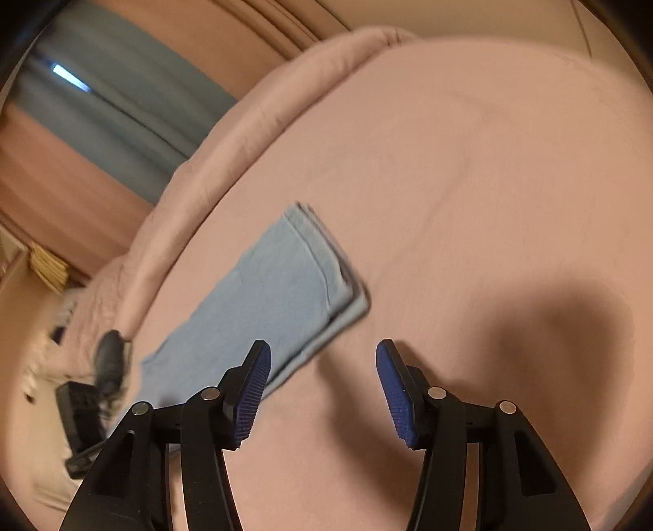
- larger camera distance the spot at pixel (x=495, y=382) or the pants at (x=277, y=297): pants at (x=277, y=297)
- measured depth of the spot at pixel (x=239, y=278) (inches): 10.9
- camera range to the spot at pixel (x=154, y=165) (inches): 42.6
